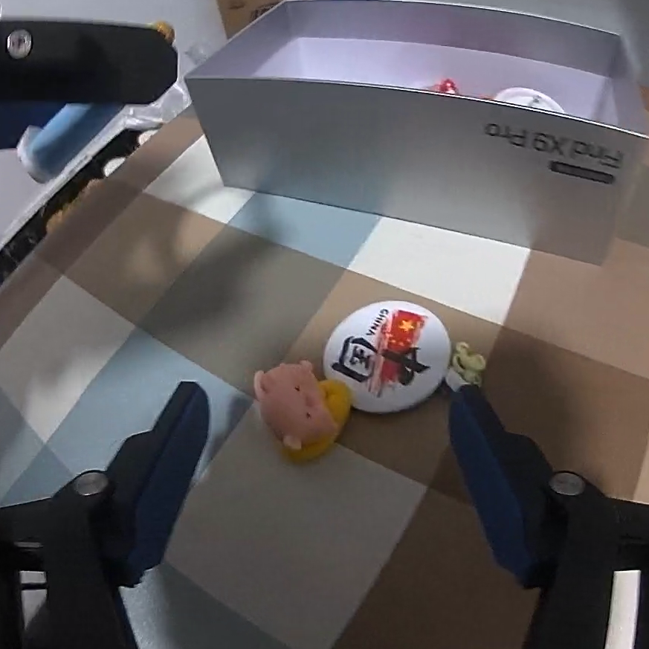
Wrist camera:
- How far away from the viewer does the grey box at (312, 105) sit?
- Estimated at 6.4 in.
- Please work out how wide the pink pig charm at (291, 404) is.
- It's about 0.7 in across.
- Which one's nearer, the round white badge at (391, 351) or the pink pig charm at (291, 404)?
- I'd say the pink pig charm.
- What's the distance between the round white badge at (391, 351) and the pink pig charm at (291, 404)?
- They're about 1.6 in apart.
